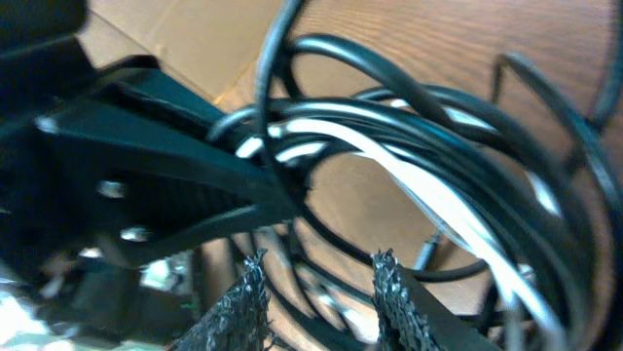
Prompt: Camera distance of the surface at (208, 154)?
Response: Looks like 100 mm.

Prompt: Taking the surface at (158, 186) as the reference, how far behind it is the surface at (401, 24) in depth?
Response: Estimated 331 mm.

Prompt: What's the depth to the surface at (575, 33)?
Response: Approximately 259 mm.

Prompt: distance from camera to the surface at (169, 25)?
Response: Somewhere near 730 mm.

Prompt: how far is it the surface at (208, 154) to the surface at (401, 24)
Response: Around 426 mm, point to point.

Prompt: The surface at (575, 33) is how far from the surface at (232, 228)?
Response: Approximately 319 mm.

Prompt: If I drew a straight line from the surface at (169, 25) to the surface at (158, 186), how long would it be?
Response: Close to 763 mm.

